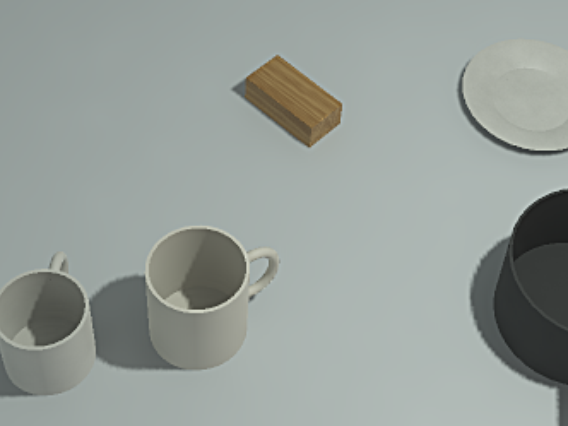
Prompt: The block @ (293, 100) — depth, in feet? Return JSON.
Response: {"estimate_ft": 4.3}

Prompt: I'd like the distance from the camera to the mug @ (45, 320). In feet, please. Return JSON.
Response: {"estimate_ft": 3.9}

Prompt: Please tell me the depth of the spot at pixel (541, 77) as seen from the camera. In feet, please. Return JSON.
Response: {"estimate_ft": 4.5}

Prompt: What's the depth of the spot at pixel (245, 327) in this frame, in feet? Return JSON.
Response: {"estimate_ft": 3.8}

Prompt: How far apart, point to point, are the mug @ (45, 320) and the spot at pixel (452, 408), in feet? Return JSON.
Response: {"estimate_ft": 1.3}

